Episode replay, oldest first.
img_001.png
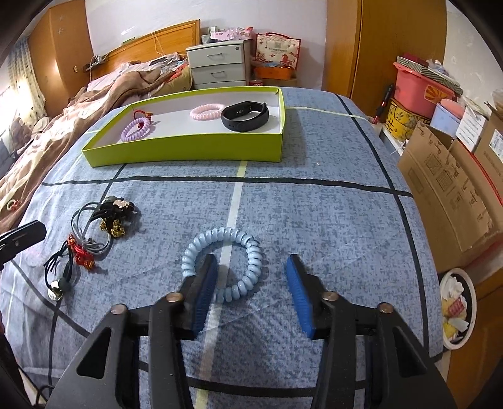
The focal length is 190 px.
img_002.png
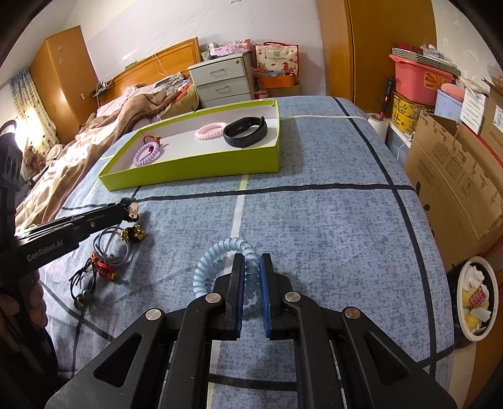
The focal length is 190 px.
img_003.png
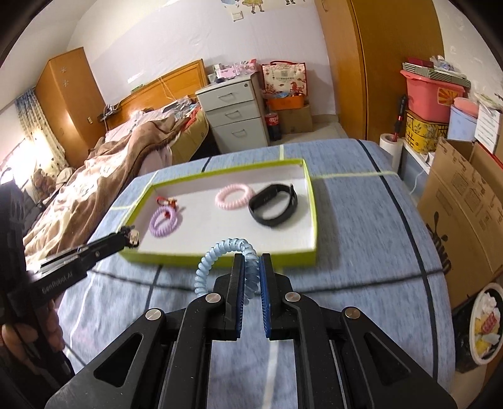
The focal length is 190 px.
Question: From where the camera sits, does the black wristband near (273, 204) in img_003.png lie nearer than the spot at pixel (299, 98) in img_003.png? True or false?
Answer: True

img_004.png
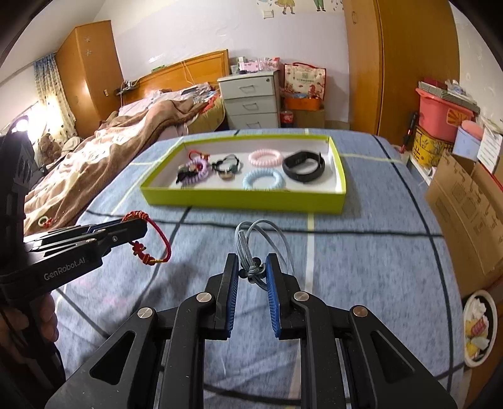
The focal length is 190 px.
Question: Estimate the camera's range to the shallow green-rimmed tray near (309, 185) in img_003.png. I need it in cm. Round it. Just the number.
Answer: 22

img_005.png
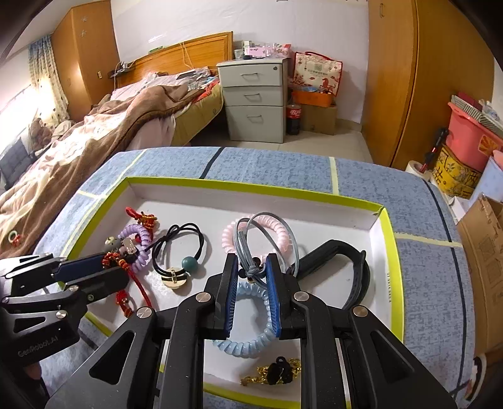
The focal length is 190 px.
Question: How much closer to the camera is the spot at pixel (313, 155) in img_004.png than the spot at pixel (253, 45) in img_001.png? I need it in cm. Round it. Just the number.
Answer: 82

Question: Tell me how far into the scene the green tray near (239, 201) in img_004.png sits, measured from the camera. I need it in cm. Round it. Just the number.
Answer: 22

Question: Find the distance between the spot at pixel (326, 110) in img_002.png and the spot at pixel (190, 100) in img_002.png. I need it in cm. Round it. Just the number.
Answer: 117

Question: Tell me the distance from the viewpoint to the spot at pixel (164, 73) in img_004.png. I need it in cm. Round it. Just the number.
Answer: 146

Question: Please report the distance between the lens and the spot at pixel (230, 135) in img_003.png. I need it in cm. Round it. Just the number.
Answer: 134

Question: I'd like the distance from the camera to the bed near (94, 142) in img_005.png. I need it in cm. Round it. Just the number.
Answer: 56

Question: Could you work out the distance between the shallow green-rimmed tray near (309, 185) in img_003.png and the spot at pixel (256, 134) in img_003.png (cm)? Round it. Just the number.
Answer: 121

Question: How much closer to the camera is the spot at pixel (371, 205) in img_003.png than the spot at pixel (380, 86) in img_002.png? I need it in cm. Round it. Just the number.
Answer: 45

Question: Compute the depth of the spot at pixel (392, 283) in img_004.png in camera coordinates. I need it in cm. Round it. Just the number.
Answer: 13

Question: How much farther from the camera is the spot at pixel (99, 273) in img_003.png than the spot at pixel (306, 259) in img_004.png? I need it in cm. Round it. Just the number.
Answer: 7

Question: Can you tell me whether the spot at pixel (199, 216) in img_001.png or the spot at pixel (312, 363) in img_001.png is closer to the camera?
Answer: spot at pixel (312, 363) in img_001.png

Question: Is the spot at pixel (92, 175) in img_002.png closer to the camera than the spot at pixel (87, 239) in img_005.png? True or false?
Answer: False

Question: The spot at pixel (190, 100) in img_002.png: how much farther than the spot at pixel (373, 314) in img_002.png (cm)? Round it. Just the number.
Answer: 104

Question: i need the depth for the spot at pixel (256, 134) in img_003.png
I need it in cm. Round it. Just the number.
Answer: 132

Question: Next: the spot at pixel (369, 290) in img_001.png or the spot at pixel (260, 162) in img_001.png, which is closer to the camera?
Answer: spot at pixel (369, 290) in img_001.png

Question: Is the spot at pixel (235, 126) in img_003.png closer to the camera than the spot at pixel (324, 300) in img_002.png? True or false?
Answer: False

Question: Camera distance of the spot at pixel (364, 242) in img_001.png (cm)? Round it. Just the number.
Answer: 13

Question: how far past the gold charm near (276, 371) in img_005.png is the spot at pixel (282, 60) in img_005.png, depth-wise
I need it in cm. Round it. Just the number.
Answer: 75

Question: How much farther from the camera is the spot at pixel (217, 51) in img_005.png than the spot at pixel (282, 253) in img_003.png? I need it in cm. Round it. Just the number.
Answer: 94

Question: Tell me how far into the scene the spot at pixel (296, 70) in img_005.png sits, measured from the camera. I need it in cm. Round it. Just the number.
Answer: 106

